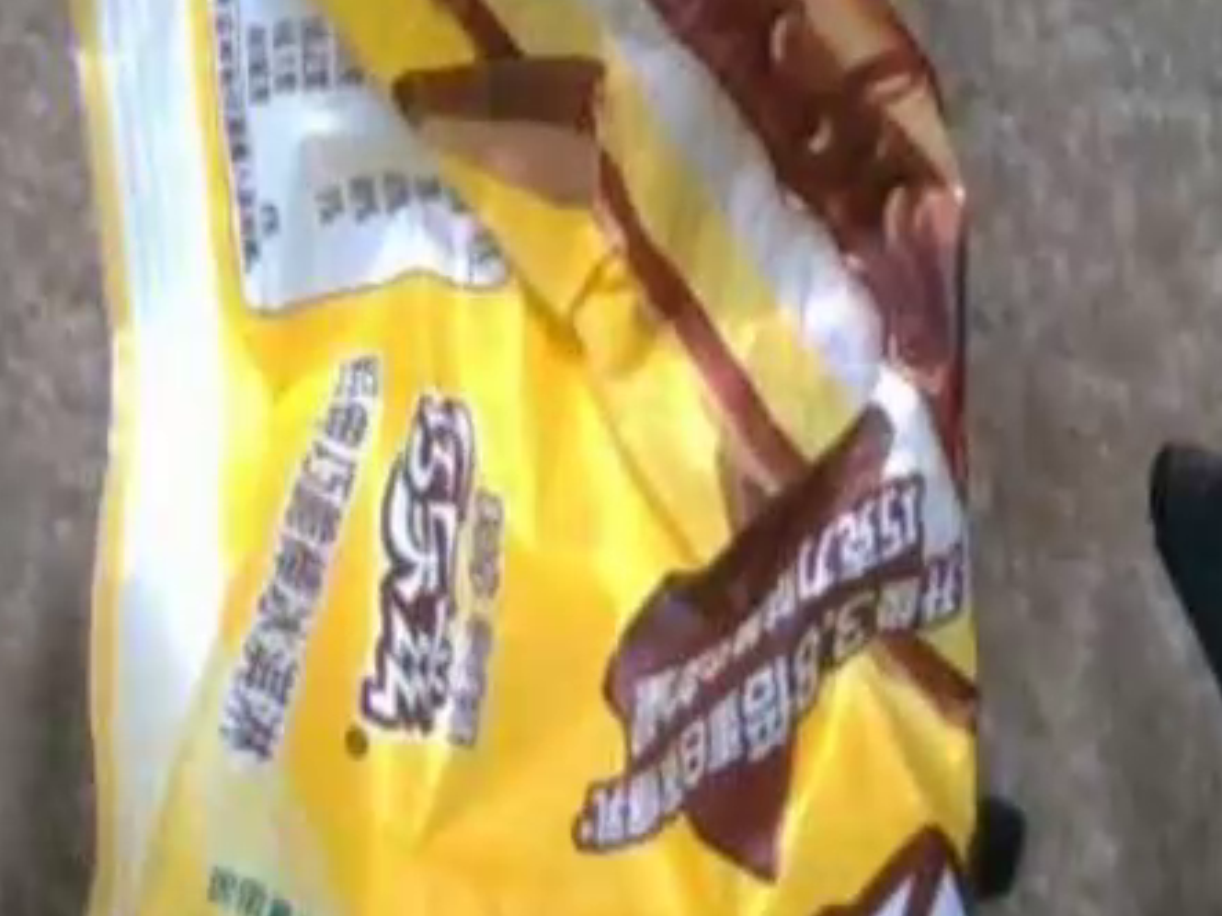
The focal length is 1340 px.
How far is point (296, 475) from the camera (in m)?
0.128
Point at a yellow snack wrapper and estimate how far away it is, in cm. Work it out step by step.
Position in the image: (553, 390)
Edge pixels: (114, 416), (964, 421)
Size in the image = sqrt((964 - 114)^2 + (421 - 416)^2) = 850 px
Actual size ≈ 8.0 cm
Distance = focal length * actual size / size in the image = 1340 * 8.0 / 850 = 12.6 cm
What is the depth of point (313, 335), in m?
0.132
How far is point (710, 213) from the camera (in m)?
0.115
